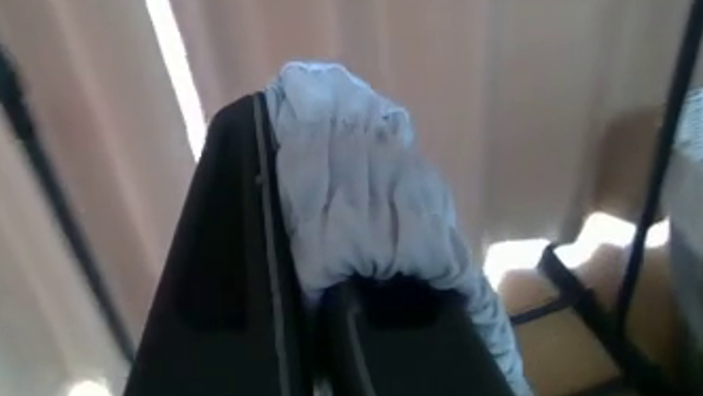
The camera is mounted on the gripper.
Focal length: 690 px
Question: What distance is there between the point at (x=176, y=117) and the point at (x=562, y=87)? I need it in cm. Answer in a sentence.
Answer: As the crow flies, the point at (x=176, y=117) to the point at (x=562, y=87) is 60.3 centimetres.

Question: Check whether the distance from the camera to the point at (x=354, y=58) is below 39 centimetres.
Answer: no

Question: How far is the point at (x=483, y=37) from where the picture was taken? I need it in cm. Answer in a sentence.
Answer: From the viewpoint of this photo, the point at (x=483, y=37) is 93.9 centimetres away.

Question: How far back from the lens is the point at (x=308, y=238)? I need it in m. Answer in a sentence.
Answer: The camera sees the point at (x=308, y=238) at a depth of 0.088 metres.

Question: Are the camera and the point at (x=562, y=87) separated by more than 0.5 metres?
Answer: yes

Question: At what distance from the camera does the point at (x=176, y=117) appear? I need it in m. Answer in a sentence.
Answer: The depth of the point at (x=176, y=117) is 0.837 metres.

